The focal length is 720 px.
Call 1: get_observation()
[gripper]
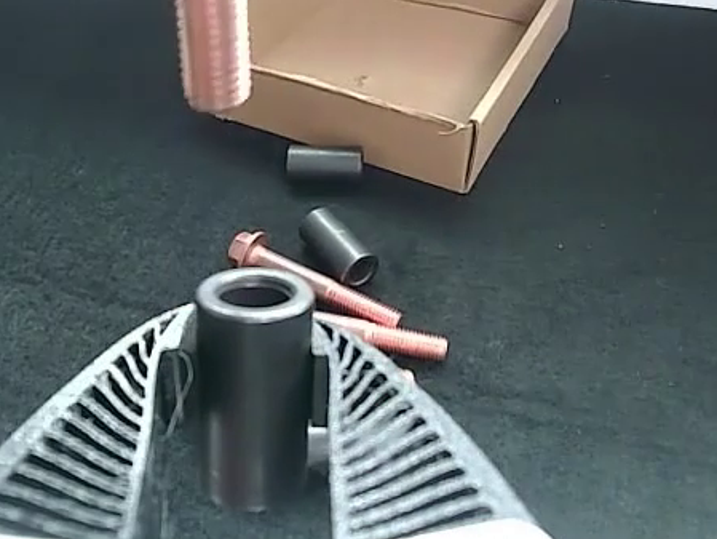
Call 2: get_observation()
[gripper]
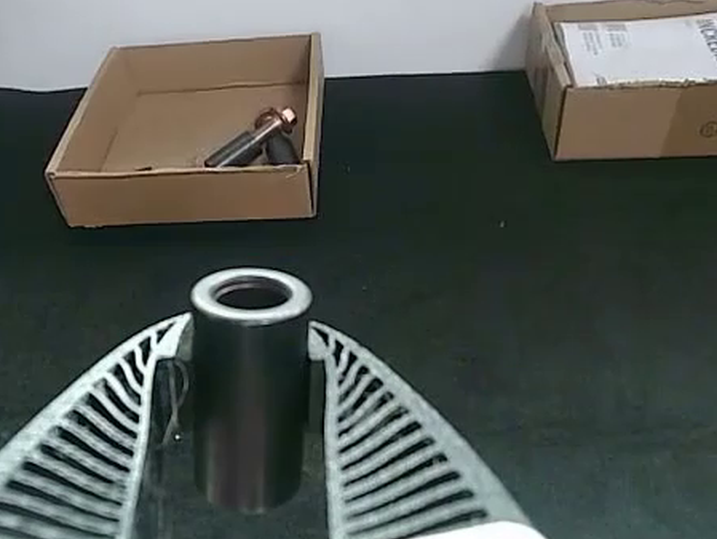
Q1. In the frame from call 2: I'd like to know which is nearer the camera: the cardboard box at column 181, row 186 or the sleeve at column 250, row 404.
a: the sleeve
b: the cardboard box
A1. a

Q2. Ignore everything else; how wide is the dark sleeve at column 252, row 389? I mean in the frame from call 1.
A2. 0.019 meters.

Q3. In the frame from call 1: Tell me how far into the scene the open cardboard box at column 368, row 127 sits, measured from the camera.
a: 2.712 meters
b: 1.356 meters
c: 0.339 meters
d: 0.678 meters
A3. c

